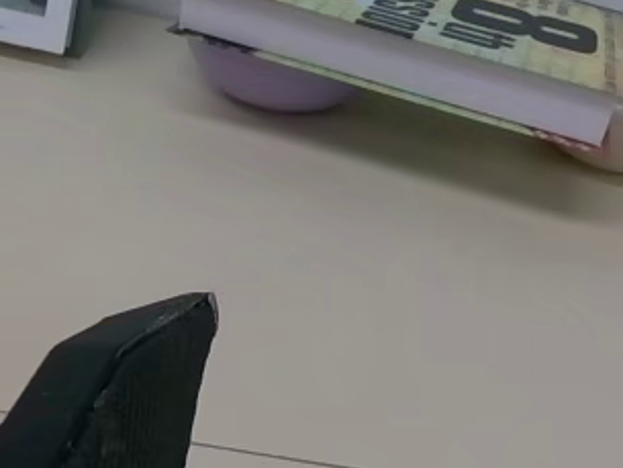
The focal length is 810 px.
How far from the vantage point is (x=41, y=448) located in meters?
0.07

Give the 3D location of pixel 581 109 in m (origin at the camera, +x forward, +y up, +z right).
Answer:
(0.422, 0.067, 0.145)

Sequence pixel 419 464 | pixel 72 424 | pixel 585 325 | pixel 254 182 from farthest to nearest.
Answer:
pixel 254 182 > pixel 585 325 > pixel 419 464 > pixel 72 424

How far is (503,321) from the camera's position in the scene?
37.9 cm

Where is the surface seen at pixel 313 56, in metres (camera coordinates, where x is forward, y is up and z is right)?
(0.453, 0.099, 0.002)

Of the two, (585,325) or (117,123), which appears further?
(117,123)

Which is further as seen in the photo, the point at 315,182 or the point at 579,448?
the point at 315,182

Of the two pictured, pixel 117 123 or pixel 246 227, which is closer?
pixel 246 227

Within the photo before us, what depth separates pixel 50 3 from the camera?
53.8cm

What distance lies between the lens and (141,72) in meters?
0.57

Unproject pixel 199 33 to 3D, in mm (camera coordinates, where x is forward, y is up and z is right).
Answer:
(476, 115, -63)

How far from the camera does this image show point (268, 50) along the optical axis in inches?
18.14

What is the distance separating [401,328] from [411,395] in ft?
0.15

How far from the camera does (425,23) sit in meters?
0.46

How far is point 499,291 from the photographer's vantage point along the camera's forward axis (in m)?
0.40

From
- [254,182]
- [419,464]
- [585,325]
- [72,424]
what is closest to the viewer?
[72,424]

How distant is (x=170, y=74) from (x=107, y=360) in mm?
517

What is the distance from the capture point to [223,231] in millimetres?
415

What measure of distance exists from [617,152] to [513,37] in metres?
0.11

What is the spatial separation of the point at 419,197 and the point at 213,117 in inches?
5.71

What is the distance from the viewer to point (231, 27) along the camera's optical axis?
1.521 ft

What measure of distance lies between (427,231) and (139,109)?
8.14 inches

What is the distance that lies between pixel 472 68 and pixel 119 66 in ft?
0.87
